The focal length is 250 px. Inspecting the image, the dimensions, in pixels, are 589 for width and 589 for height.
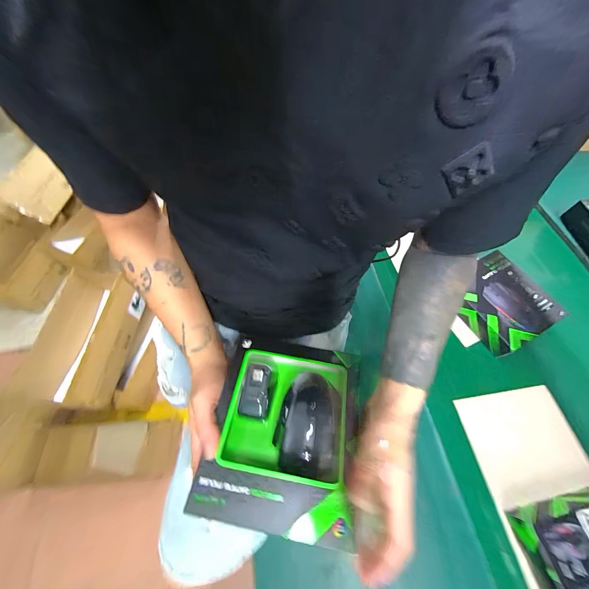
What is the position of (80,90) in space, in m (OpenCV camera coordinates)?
(-0.138, -0.131, 0.164)

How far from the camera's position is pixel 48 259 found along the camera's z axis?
1.481 meters

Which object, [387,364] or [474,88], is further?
[387,364]

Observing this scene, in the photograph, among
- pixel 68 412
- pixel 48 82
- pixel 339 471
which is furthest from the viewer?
pixel 68 412

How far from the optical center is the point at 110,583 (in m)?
1.005

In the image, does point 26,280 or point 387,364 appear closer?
point 387,364

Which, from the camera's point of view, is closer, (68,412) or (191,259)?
(191,259)

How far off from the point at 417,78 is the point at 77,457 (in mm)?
1626

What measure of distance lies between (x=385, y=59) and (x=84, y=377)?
1.144m

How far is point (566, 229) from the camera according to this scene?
0.665 m

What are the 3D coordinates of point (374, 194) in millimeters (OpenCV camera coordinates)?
(55, -69, 177)

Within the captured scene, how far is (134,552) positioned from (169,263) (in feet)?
4.735

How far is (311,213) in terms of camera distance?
210 millimetres

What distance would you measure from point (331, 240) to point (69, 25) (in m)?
0.207

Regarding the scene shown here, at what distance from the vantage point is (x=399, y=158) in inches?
6.27

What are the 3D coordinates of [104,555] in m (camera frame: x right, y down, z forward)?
(-0.770, 1.057, 1.032)

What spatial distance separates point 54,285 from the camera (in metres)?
1.502

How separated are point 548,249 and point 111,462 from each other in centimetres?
185.0

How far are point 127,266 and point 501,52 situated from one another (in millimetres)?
382

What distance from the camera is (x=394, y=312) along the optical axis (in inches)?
13.18

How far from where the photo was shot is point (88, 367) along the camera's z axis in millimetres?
890

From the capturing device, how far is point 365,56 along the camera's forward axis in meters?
0.128

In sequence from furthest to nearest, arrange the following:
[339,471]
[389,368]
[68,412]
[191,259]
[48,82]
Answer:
[68,412] → [191,259] → [389,368] → [339,471] → [48,82]
